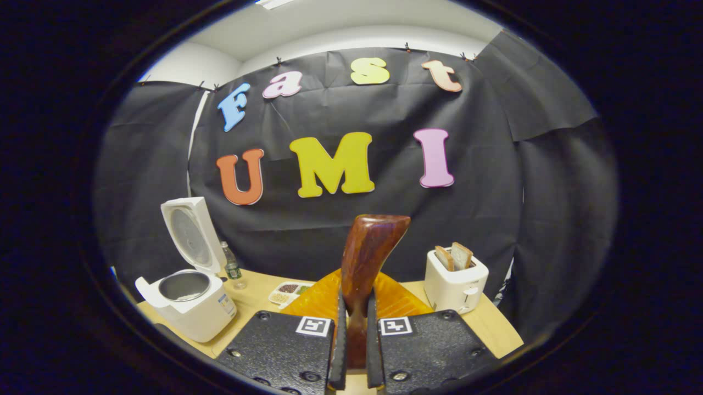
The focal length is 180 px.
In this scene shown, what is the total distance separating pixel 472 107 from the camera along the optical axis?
0.653m

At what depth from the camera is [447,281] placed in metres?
0.320

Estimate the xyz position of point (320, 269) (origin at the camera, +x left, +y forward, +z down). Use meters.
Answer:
(0.174, 0.825, 0.399)

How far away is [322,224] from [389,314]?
2.461 ft

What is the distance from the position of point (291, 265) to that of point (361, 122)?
88.1 cm

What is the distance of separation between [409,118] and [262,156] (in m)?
0.749

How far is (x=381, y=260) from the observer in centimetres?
8.5

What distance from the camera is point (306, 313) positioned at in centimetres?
7.5

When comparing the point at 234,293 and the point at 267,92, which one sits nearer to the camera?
the point at 234,293

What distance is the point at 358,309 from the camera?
0.294 feet

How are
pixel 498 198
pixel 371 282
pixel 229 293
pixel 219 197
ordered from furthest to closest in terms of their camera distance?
pixel 219 197 > pixel 498 198 > pixel 229 293 > pixel 371 282

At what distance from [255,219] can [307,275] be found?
1.429 feet

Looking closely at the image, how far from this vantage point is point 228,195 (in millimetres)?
779

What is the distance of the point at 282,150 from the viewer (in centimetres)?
77.0

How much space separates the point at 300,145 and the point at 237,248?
2.395 feet

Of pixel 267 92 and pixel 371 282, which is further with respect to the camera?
pixel 267 92

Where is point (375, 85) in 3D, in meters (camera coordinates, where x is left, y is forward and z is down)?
(-0.109, 0.710, -0.664)

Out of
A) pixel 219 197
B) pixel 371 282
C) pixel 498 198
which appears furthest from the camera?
pixel 219 197

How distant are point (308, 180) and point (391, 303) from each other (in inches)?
29.72

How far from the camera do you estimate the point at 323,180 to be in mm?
782

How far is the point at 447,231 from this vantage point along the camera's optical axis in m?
0.737

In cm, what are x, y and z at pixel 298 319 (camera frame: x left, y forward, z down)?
(2.7, 6.2, 6.4)

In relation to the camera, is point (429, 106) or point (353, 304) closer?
point (353, 304)
